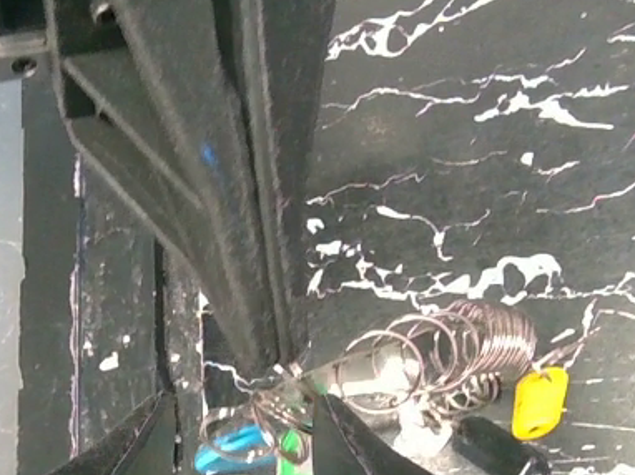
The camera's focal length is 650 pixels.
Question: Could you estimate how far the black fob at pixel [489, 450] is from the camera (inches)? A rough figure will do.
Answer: 12

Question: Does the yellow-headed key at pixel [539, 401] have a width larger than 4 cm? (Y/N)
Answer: N

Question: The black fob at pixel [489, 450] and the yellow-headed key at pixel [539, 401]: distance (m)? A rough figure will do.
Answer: 0.04

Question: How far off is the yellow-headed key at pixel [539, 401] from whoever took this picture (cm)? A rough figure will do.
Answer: 29

